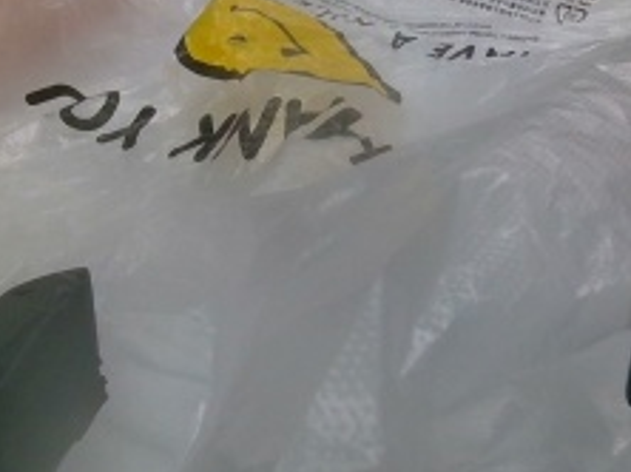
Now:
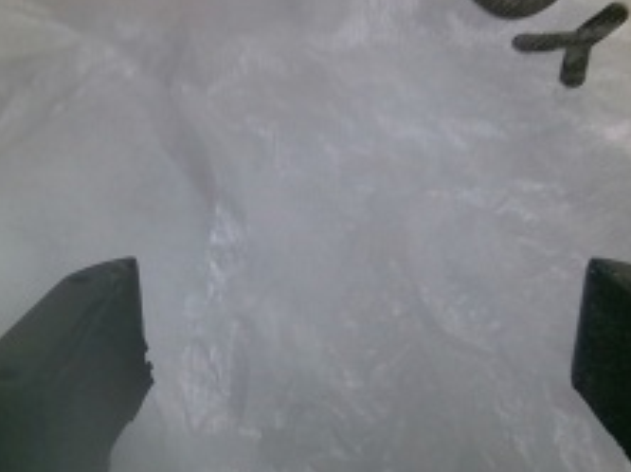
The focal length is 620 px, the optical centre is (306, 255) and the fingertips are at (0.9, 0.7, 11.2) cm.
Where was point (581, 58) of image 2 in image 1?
[133, 136]
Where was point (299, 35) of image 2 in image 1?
out of view
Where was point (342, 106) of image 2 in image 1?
out of view
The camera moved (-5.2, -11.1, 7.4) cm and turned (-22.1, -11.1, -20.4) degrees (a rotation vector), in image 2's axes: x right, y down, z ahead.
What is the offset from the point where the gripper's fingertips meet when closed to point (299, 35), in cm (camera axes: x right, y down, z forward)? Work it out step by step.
Match in image 1: out of view, so can't triangulate
Estimated depth: about 17.7 cm
Right of the camera = (x - centre x) * depth / focal length = (299 - 306) * 17.7 / 620 = -0.2 cm
Down from the camera = (y - centre y) * depth / focal length = (35 - 255) * 17.7 / 620 = -6.3 cm
From the fingertips = (right, down, depth) - fingertips = (-0.2, -6.3, 17.7) - (0.9, 0.7, 11.2) = (-1.1, -7.0, 6.5) cm
Is that point where the fingertips would close? no
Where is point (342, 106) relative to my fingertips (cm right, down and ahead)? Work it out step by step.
Match in image 1: out of view, so can't triangulate
Estimated depth: about 16.5 cm
Right of the camera = (x - centre x) * depth / focal length = (342 - 306) * 16.5 / 620 = 1.0 cm
Down from the camera = (y - centre y) * depth / focal length = (106 - 255) * 16.5 / 620 = -4.0 cm
From the fingertips = (right, down, depth) - fingertips = (1.0, -4.0, 16.5) - (0.9, 0.7, 11.2) = (0.1, -4.7, 5.3) cm
Is that point where the fingertips would close? no
